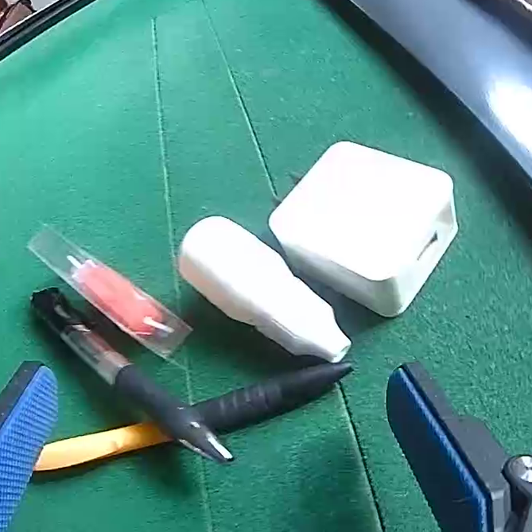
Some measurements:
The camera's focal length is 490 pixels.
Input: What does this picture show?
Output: A gripper with blue pads is over a green surface holding a white square charger, a white tapered object, a clear packet with something red inside, a black pen and a black and orange stick-like item.
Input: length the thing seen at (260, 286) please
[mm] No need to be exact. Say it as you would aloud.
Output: Sixty-six millimetres.
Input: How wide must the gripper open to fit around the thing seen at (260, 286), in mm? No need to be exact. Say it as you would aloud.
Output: Twenty-three millimetres.
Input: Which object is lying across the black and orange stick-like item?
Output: A black pen with a clear section is lying across it.
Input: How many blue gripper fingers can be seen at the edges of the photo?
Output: Two
